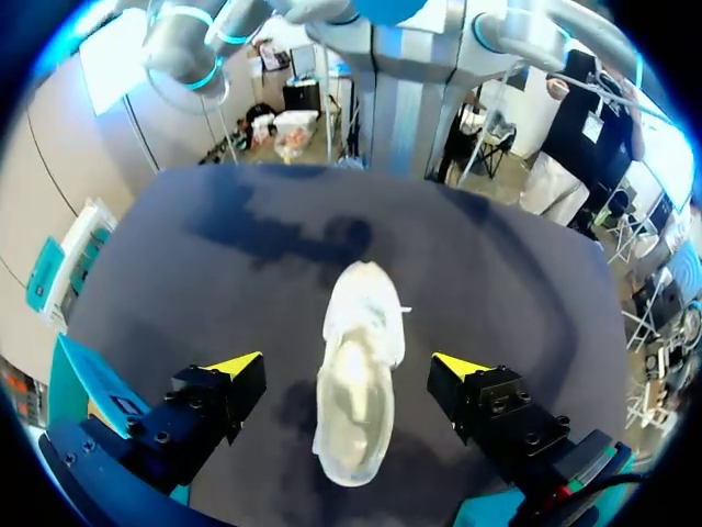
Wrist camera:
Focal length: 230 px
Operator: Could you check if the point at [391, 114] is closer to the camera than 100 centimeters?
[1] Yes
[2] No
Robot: 1
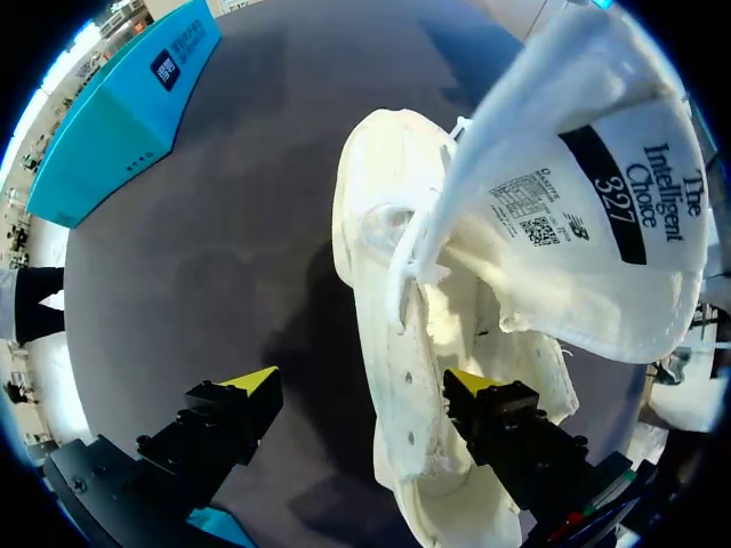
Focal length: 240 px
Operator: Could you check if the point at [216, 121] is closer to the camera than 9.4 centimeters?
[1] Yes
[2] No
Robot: 2
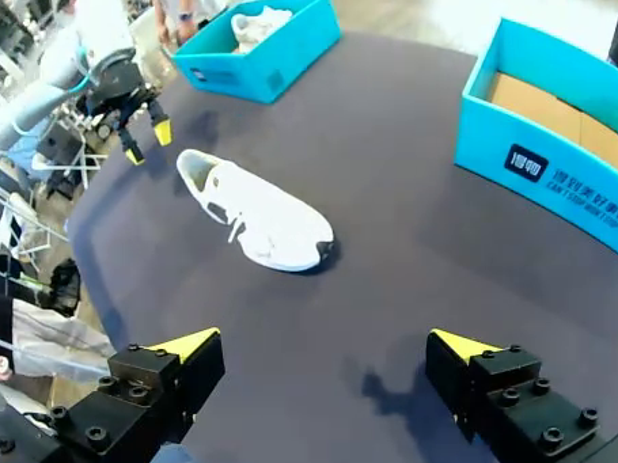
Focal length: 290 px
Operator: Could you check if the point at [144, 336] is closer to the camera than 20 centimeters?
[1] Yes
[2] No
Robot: 2
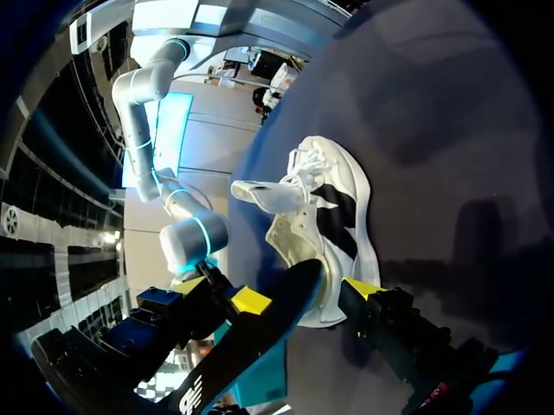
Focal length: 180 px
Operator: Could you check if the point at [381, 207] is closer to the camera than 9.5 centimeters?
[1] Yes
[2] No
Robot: 2
